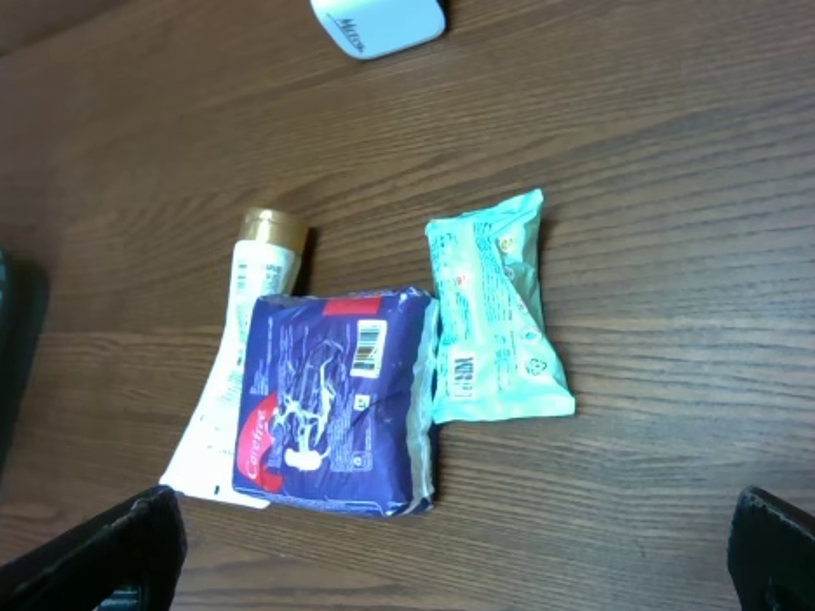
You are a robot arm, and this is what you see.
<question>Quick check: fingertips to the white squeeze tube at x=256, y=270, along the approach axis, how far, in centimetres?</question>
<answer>29.6</answer>
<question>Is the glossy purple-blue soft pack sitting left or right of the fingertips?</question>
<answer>left</answer>
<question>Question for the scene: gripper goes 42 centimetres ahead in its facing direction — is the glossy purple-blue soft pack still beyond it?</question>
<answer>No</answer>
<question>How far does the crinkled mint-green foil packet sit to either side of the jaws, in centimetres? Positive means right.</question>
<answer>+2.3</answer>
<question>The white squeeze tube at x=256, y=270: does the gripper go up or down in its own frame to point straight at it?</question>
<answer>down</answer>
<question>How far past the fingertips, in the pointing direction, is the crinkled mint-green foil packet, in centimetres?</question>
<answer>22.1</answer>
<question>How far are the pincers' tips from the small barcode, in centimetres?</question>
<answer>23.1</answer>
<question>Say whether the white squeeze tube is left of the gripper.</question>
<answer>Yes</answer>
